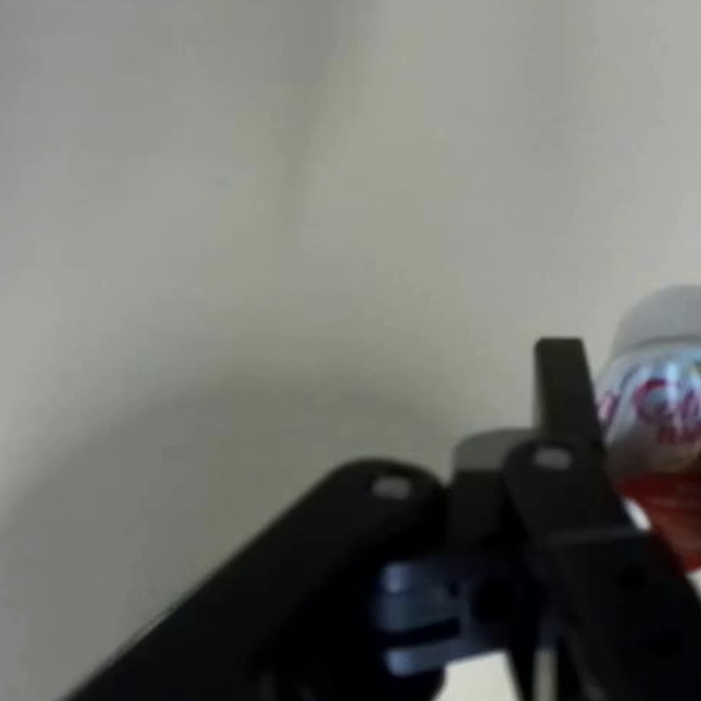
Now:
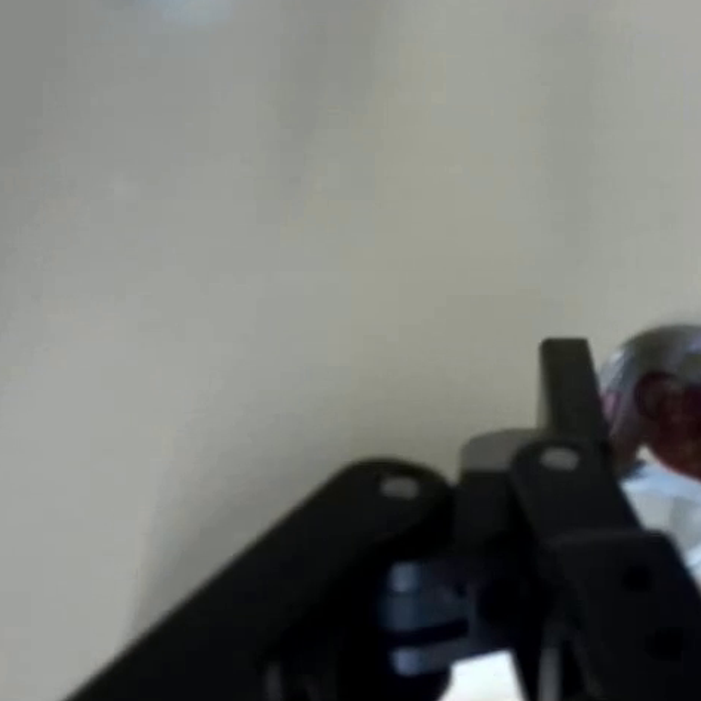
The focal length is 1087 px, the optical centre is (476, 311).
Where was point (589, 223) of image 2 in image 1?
[476, 156]
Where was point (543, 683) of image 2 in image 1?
on the gripper
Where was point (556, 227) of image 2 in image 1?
[442, 160]
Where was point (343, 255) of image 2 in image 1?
[215, 186]
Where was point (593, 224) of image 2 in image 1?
[481, 158]
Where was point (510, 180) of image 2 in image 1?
[396, 110]
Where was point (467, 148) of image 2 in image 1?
[352, 77]
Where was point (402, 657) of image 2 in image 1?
on the gripper
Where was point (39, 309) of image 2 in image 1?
out of view
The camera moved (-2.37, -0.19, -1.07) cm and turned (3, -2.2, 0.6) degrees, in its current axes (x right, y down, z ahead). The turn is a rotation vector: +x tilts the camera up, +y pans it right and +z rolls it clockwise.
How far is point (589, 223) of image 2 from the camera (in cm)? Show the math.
Same point in image 1: (476, 156)
Lens distortion: small
Without the rotation = (476, 156) rotated by (-3, 2.2, -0.6) degrees = (516, 213)
Shift in x = 516 − 589 = -73 px
Pixels from centre = 516 − 476 = 40 px
Depth = (focal length × move right − pixels from centre × move ahead) ÷ shift = (1087 × (-2.37) − 40 × (-1.07)) ÷ (-73) = (-2576.19 − (-42.8)) ÷ (-73) = -2533.39 ÷ (-73) = 34.7 cm
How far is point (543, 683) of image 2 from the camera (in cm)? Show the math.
Same point in image 1: it moves with the camera, so can't triangulate
Depth ≈ 11.0 cm
